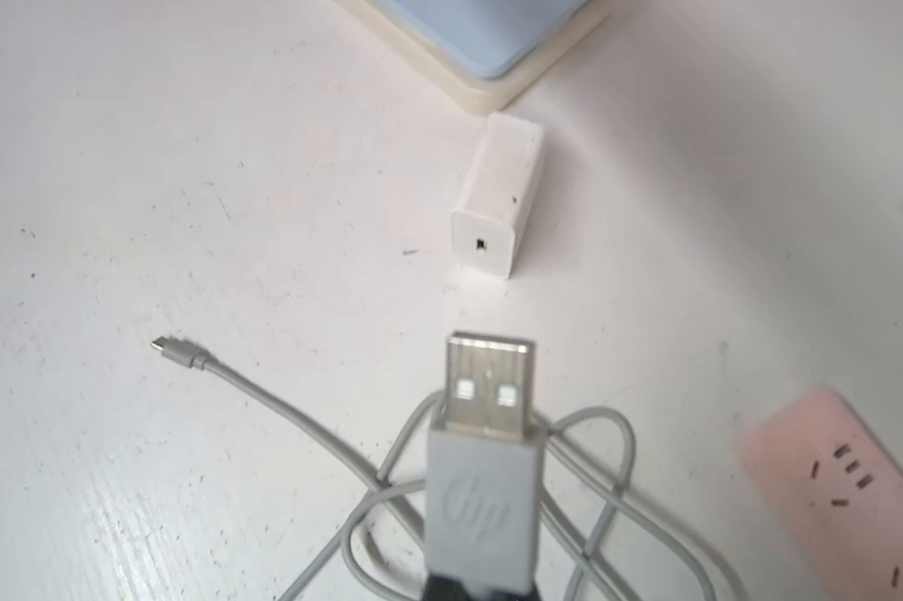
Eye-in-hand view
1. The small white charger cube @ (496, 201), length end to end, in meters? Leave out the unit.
0.072
